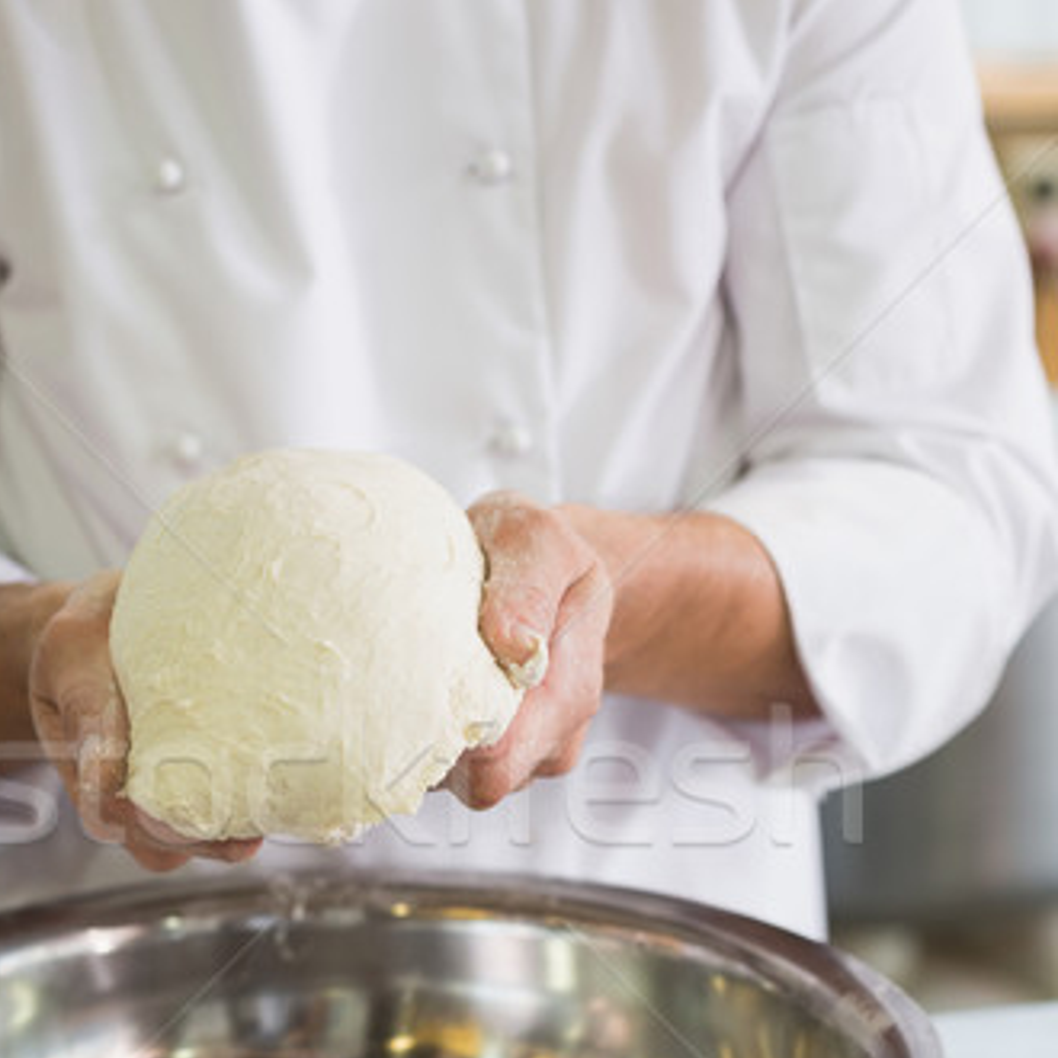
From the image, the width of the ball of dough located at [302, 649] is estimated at 5.9 in.
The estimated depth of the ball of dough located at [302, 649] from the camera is 46.8 in.
